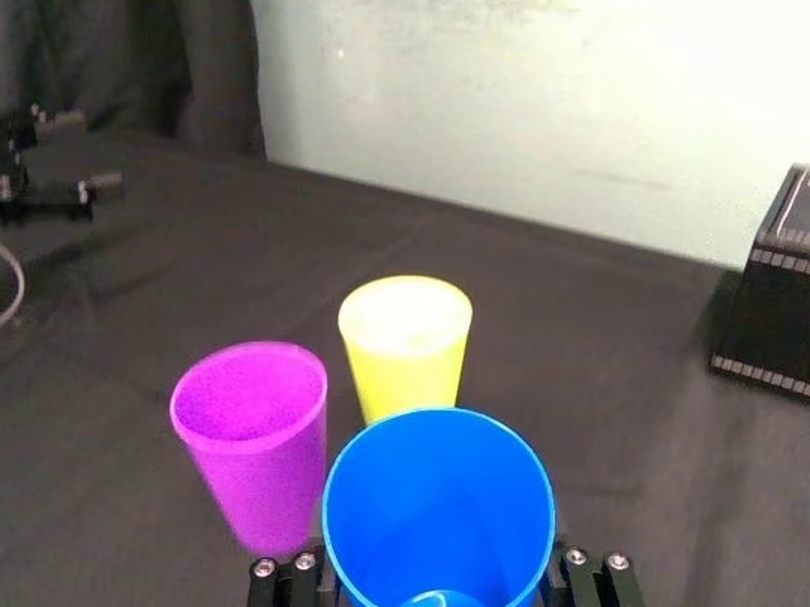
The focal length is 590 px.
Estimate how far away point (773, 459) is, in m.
0.31
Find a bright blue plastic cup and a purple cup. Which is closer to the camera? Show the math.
Bright blue plastic cup: at (440, 504), depth ≈ 18.2 cm
Purple cup: at (249, 403), depth ≈ 27.9 cm
Comparison: 18.2 < 27.9
Answer: bright blue plastic cup
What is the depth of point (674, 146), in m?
0.69
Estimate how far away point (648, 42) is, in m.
0.65
